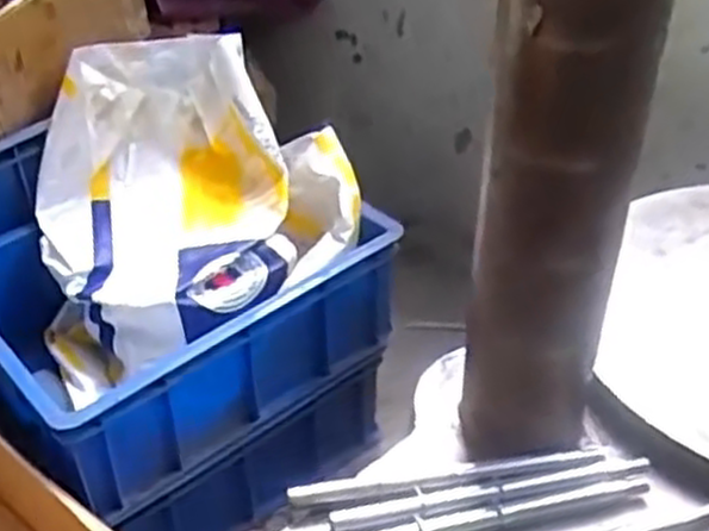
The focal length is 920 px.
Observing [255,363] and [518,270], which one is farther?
[255,363]

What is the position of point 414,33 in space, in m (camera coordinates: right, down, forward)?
(0.077, -0.309, 1.255)

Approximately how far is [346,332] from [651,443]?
18.57 inches

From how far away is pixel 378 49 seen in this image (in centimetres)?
129.4

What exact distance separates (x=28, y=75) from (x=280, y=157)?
27.2 cm

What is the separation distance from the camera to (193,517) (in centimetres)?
90.3

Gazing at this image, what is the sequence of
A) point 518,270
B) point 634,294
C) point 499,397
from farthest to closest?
1. point 634,294
2. point 499,397
3. point 518,270

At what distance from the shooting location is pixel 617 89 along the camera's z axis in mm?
380

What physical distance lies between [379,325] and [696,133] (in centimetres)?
37.8

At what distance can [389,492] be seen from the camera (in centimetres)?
47.8

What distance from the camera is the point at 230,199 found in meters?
0.99

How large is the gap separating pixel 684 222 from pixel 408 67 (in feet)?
2.34

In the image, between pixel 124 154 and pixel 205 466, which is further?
pixel 124 154

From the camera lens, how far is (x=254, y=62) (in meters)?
1.33

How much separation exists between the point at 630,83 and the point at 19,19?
25.17 inches

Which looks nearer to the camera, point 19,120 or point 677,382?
point 677,382

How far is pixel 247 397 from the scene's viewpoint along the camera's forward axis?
34.63 inches

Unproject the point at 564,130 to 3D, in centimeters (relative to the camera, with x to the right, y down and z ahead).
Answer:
(8.4, -5.6, 39.6)

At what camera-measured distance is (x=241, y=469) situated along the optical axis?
91.4cm

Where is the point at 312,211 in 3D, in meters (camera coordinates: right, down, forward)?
(-0.043, -0.055, 0.941)

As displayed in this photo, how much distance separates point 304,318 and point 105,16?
0.36 m

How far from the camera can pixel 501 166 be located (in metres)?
0.43

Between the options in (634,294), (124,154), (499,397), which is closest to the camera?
(499,397)
